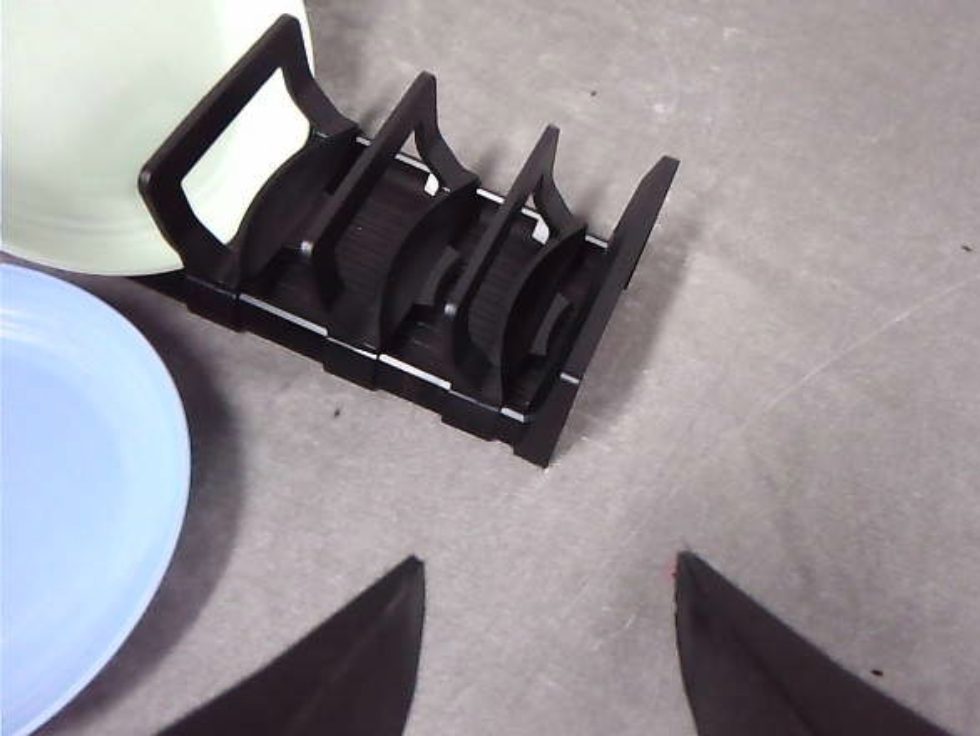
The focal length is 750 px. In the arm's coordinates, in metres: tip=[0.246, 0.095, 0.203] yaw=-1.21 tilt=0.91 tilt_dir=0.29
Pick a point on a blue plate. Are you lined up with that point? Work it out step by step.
Blue plate: pixel (94, 439)
Going straight down, the gripper lands at: (502, 733)
Offset right in the picture ~ -0.166 m
Offset up in the picture ~ 0.101 m
Picture right, in the arm's axes = (cos(yaw), sin(yaw)) = (cos(-1.21), sin(-1.21)) = (0.353, -0.936)
Picture up, in the arm's axes = (-sin(yaw), cos(yaw)) = (0.936, 0.353)
Move = offset right * picture right + offset up * picture up = -0.166 * (0.353, -0.936) + 0.101 * (0.936, 0.353) = (0.036, 0.191) m
Goal = tip + move = (0.246, 0.095) + (0.036, 0.191) = (0.282, 0.286) m
Length of the move = sqrt(0.036**2 + 0.191**2) = 0.194 m
Lined up (within 0.02 m)? 0.194 >= 0.02, so no
